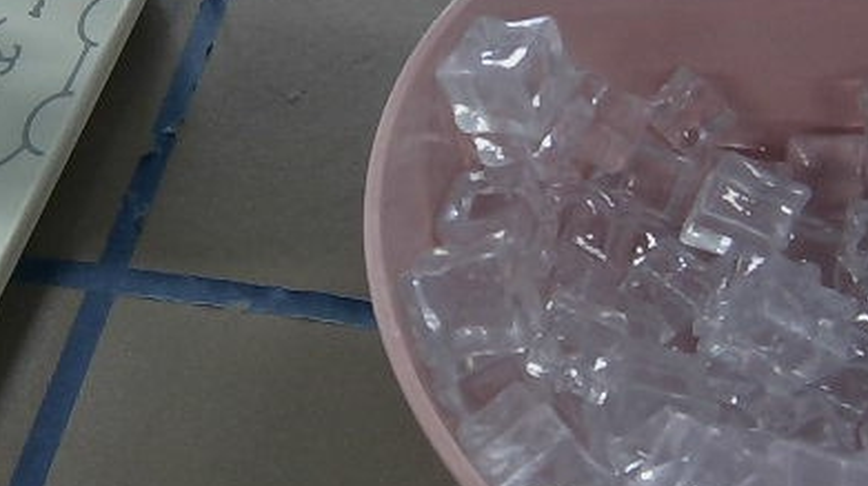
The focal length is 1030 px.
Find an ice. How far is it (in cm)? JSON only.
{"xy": [749, 207], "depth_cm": 26.5}
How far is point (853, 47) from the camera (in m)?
0.282
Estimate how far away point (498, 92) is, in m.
0.247
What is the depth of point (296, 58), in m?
0.369
